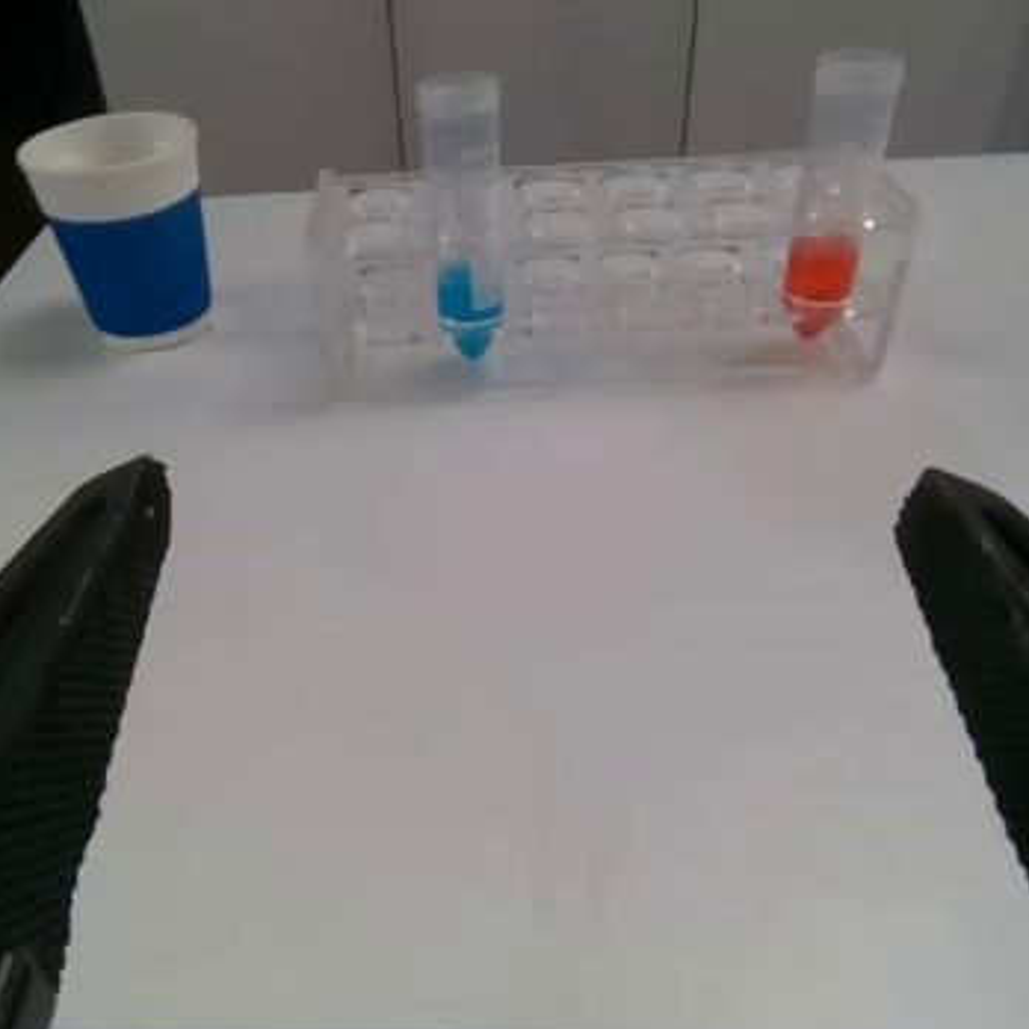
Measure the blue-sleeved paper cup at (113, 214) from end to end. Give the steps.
Real size ≈ 10.6 cm
Edges: (105, 117), (125, 347)
Size in pixels = √((125 - 105)² + (347 - 117)²) = 231 px
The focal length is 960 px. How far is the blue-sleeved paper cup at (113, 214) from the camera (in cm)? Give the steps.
Distance = focal length × real size / size in pixels = 960 × 10.6 / 231 = 44.1 cm
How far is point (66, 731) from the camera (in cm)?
9.0
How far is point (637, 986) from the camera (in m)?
0.224
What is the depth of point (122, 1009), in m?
0.228
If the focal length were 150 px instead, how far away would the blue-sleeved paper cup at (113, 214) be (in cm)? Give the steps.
Distance = focal length × real size / size in pixels = 150 × 10.6 / 231 = 6.9 cm
